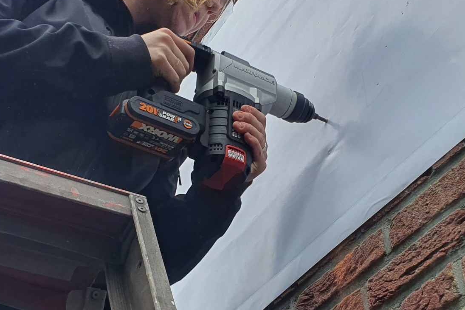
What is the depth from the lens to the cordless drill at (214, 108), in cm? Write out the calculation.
Edge pixels: (107, 131), (326, 119)
Physical span across the line of sight ≈ 31.4 cm
Span in the image = √((326 - 107)² + (131 - 119)²) = 219 px
Focal length ≈ 820 px
Distance = focal length · physical span / span in the image = 820 · 31.4 / 219 = 117.6 cm
